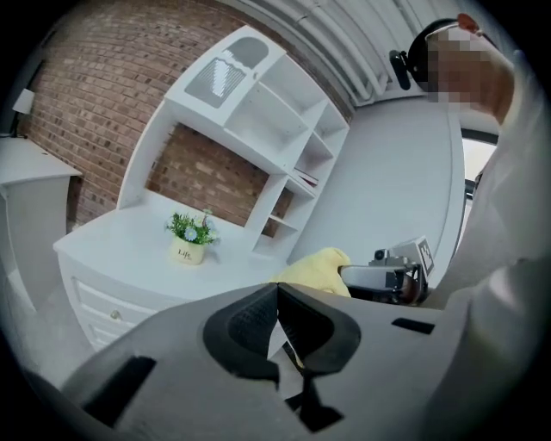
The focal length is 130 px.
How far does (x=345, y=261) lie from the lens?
0.498 feet

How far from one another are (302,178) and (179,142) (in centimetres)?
83.0

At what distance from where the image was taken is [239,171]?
2.883 ft

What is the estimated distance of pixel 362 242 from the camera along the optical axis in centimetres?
87.0

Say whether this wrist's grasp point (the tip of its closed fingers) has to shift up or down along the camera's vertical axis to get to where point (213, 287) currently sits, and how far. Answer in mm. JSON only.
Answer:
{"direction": "down", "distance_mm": 158}

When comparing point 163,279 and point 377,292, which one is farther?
point 163,279

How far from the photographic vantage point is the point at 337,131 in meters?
0.906

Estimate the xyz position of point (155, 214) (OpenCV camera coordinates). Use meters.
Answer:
(-0.622, -0.028, 0.529)

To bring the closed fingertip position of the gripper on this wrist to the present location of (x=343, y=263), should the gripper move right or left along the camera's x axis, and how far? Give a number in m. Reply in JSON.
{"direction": "right", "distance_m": 0.077}

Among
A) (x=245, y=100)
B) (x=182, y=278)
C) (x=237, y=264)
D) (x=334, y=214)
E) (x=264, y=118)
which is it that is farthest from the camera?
(x=334, y=214)

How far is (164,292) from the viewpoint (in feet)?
0.769

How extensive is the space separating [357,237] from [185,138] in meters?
1.389

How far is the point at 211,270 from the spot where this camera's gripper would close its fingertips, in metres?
0.418

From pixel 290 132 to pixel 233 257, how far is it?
2.895 ft

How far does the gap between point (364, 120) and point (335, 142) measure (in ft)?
2.595

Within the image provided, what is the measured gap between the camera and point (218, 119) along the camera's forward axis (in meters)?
0.450

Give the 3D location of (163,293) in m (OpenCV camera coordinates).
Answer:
(-0.274, 0.179, 0.231)

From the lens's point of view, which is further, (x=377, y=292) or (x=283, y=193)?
(x=283, y=193)

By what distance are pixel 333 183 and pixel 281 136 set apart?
69.9cm

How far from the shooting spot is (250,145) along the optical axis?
1.875 feet

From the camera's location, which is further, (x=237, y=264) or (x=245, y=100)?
(x=245, y=100)

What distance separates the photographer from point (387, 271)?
4.87 inches

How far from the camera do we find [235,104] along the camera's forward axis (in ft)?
1.500

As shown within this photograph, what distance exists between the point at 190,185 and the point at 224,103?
53.6 cm

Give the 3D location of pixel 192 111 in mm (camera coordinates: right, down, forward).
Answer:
(-356, -460, 400)

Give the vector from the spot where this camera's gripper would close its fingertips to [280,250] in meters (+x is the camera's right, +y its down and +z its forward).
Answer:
(0.023, 0.177, 0.849)

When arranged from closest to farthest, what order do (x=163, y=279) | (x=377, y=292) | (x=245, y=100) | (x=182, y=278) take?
(x=377, y=292), (x=163, y=279), (x=182, y=278), (x=245, y=100)
